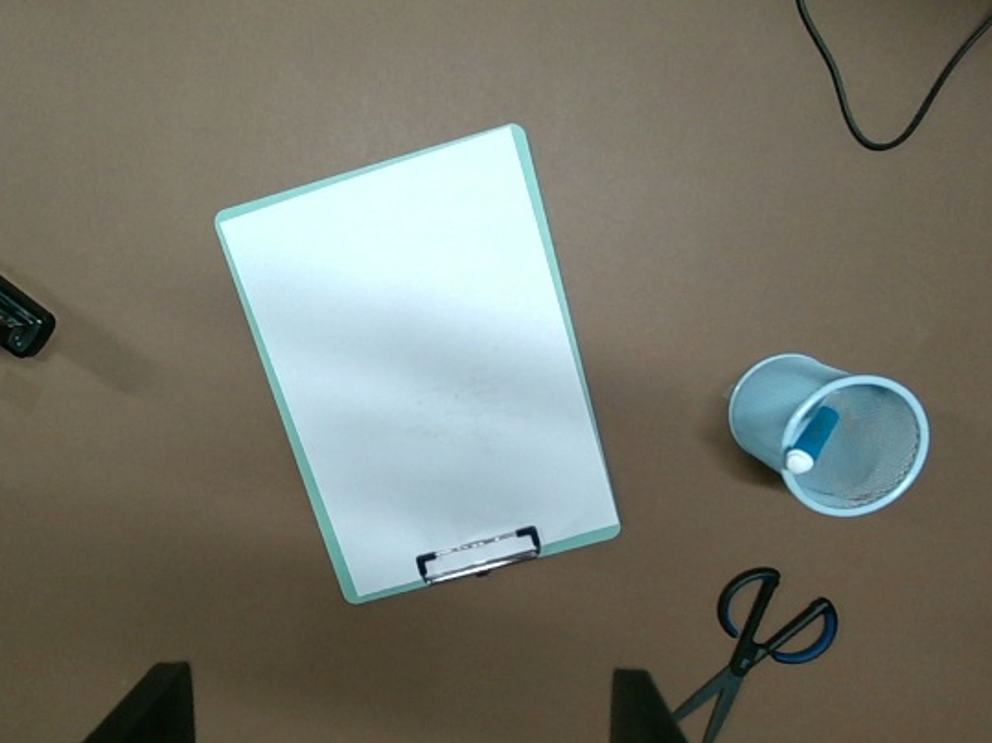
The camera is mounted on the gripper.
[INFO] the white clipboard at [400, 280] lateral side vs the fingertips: Left
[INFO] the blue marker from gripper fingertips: 13 inches
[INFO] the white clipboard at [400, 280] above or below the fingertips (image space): Above
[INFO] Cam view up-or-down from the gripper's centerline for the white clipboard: Up
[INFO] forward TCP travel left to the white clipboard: 14 inches
